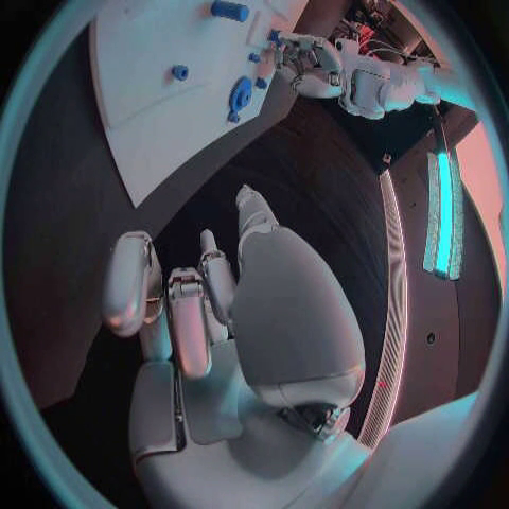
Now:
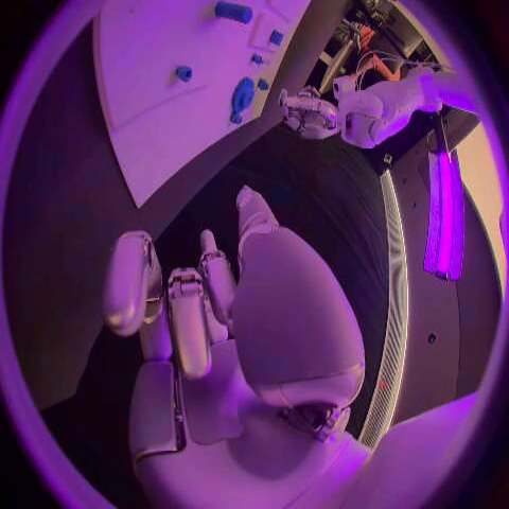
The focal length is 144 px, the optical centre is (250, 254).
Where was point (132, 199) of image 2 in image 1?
[129, 199]
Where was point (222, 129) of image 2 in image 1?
[219, 129]
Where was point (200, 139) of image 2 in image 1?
[198, 138]
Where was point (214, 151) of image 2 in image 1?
[212, 150]
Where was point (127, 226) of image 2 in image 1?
[126, 226]
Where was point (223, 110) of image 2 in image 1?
[220, 109]
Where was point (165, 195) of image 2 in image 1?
[163, 195]
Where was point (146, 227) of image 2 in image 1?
[145, 227]
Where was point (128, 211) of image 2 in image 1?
[126, 211]
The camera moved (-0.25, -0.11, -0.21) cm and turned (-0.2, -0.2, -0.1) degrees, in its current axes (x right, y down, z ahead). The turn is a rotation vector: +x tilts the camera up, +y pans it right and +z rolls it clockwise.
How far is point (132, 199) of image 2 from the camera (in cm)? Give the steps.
Match in image 1: (129, 199)
Lens distortion: too large to triangulate
Estimated depth ~ 16.0 cm
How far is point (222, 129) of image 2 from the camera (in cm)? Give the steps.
Match in image 1: (219, 129)
Lens distortion: too large to triangulate
Estimated depth ~ 25.6 cm
